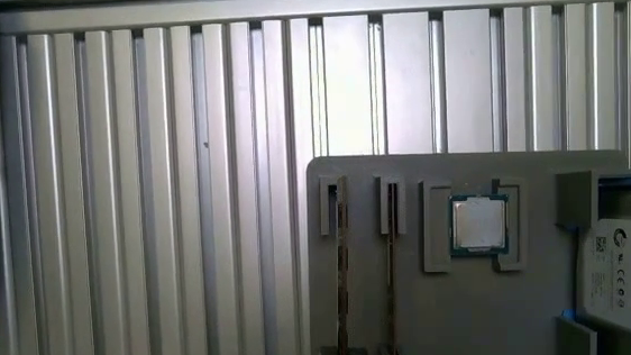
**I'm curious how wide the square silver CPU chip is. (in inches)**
Approximately 1.3 inches

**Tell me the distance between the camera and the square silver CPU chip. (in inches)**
Approximately 10.8 inches

